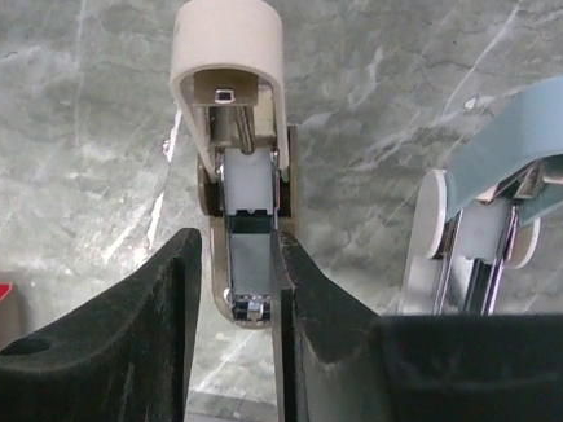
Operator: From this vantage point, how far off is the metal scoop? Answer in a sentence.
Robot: I'd need a view that shows the metal scoop, and this one doesn't.
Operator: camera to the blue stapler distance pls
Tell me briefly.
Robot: Depth: 106mm.
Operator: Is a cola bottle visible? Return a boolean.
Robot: False
